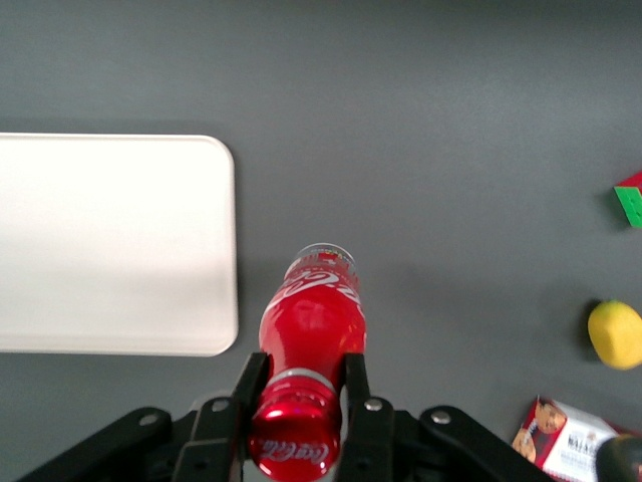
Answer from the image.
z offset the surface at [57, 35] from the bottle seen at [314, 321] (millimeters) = 259
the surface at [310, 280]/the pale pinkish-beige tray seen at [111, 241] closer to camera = surface at [310, 280]
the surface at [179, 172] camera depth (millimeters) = 441
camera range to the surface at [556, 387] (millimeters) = 489
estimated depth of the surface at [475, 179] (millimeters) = 450
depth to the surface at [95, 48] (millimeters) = 424
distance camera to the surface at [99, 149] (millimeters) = 436
